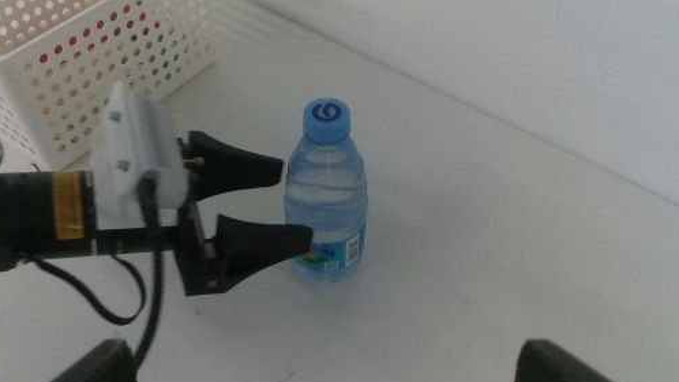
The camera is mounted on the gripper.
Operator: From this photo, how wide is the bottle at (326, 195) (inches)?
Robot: I'd estimate 2.4 in.
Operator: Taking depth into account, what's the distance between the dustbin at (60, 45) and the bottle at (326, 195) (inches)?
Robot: I get 10.7 in.
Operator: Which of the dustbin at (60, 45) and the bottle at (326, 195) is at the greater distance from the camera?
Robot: Looks like the dustbin.
